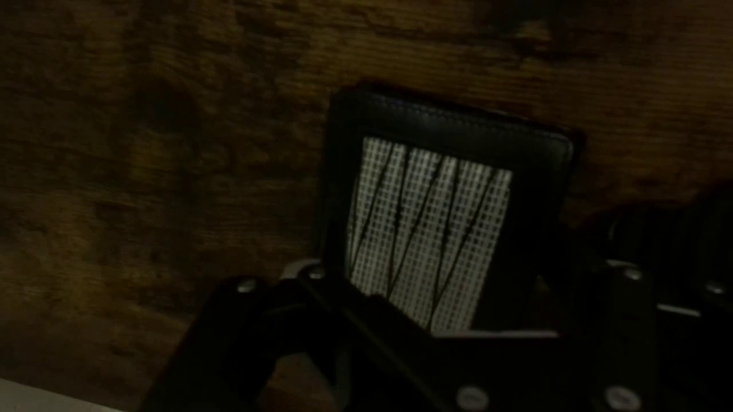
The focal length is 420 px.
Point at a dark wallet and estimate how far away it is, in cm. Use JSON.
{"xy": [444, 179], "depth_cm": 15.6}
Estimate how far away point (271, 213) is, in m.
0.206
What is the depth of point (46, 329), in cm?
28.2
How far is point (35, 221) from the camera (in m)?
0.245
